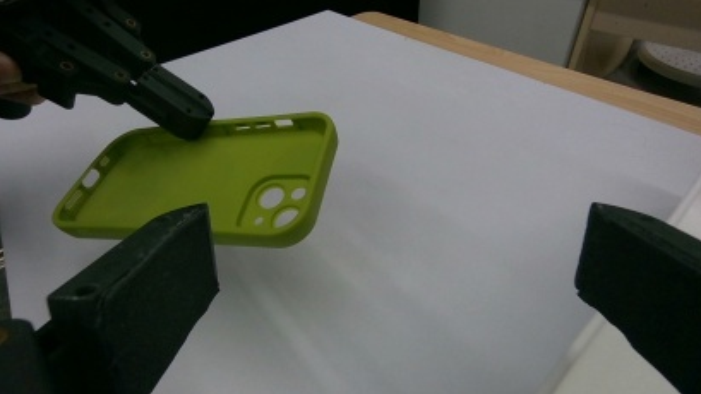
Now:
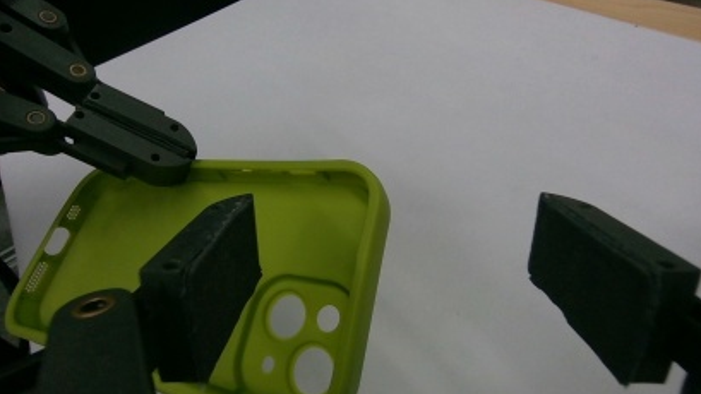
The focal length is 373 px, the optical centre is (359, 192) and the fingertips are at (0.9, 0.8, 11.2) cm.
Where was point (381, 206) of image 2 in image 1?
[331, 135]
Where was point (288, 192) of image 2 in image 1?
[274, 136]
